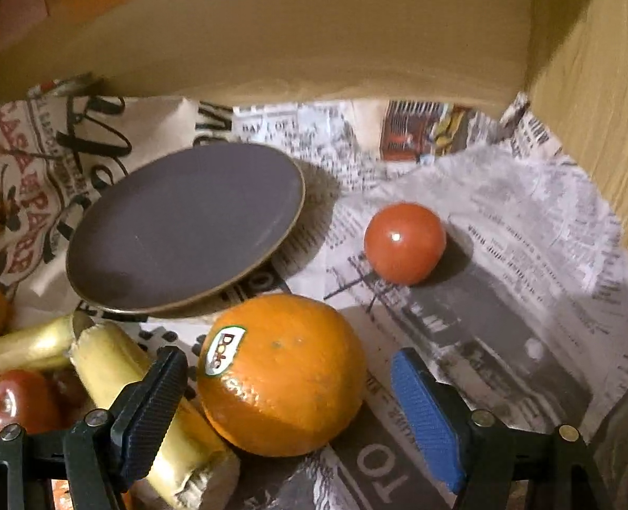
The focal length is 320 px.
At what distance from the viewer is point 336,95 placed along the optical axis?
1.048 feet

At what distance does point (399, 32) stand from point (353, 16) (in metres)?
0.047

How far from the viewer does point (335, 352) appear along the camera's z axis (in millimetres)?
109

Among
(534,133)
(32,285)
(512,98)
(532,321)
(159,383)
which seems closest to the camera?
(159,383)

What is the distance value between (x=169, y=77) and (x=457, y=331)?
1.241ft

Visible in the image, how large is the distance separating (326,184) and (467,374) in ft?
0.629

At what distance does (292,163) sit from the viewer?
0.249 meters

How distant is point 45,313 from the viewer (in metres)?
0.187

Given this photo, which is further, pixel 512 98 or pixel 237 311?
pixel 512 98

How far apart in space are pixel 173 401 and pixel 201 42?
0.346m

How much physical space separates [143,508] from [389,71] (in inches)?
15.48

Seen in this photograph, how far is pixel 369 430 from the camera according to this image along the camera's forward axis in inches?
4.89

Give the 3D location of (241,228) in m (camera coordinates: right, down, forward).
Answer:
(-0.049, -0.018, 0.220)

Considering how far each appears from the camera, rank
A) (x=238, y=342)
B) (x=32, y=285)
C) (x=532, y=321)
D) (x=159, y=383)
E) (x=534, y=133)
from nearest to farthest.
(x=159, y=383) < (x=238, y=342) < (x=532, y=321) < (x=32, y=285) < (x=534, y=133)

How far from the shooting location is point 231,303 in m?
0.181

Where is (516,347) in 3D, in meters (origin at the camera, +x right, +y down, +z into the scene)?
(0.110, 0.047, 0.144)

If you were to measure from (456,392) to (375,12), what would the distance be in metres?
0.322

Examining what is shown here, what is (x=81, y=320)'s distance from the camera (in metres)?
0.156

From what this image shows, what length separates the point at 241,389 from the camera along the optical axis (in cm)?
9.9

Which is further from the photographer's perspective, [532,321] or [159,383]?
[532,321]

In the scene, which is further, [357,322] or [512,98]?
[512,98]

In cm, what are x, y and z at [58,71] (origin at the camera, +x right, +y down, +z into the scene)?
(-33.7, -25.9, 28.3)

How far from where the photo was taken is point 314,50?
0.938 feet
